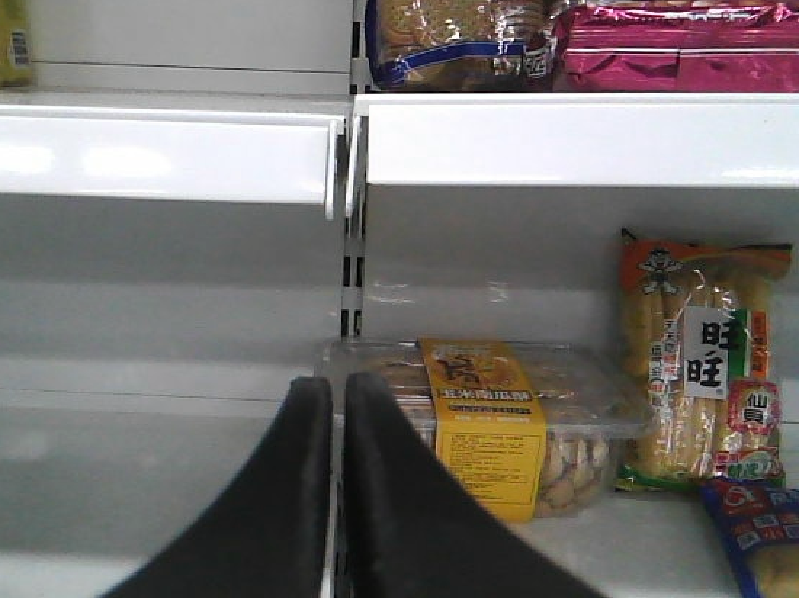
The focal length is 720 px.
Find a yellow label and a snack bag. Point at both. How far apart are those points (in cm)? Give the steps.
Yellow label: pixel (480, 426), depth: about 48.1 cm
Snack bag: pixel (706, 367), depth: about 56.0 cm
Difference in the image plane: about 19.2 cm
Depth difference = 56.0 - 48.1 = 7.9 cm
Total distance = sqrt(difference in the image plane^2 + depth difference^2) = sqrt(19.2^2 + 7.9^2) = 20.8 cm
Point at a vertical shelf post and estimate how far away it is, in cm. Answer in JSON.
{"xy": [349, 230], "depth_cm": 62.6}
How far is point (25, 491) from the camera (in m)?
0.554
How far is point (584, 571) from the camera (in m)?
0.472
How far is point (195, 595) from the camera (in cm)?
6.0
